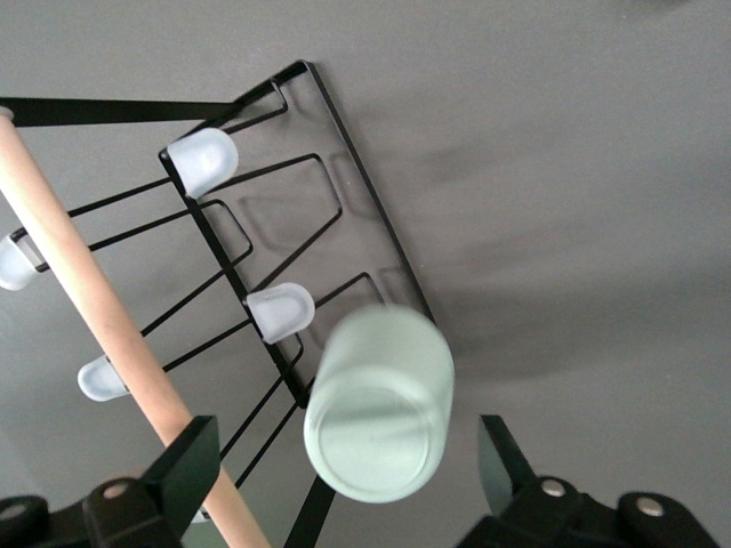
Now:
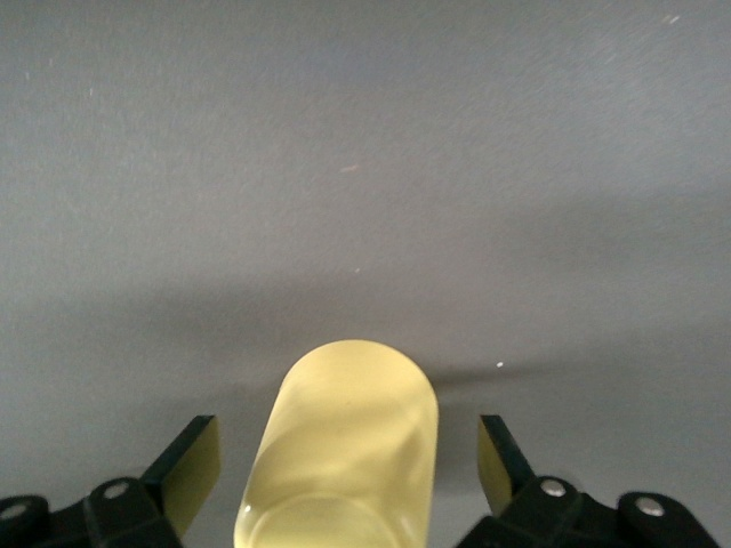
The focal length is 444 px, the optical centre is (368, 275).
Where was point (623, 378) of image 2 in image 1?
out of view
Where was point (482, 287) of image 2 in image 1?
out of view
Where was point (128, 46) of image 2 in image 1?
out of view
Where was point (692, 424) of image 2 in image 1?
out of view
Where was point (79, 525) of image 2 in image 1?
on the gripper
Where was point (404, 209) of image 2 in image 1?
out of view
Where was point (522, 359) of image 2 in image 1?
out of view
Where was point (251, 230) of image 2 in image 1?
out of view
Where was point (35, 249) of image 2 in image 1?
out of view
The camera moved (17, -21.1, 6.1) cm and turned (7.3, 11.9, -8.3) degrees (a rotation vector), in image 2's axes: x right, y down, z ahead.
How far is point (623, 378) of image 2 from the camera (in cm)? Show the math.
Match in image 1: out of view, so can't triangulate
Estimated depth: about 19.9 cm
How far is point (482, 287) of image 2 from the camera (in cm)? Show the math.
Match in image 1: out of view, so can't triangulate
Estimated depth: about 19.4 cm
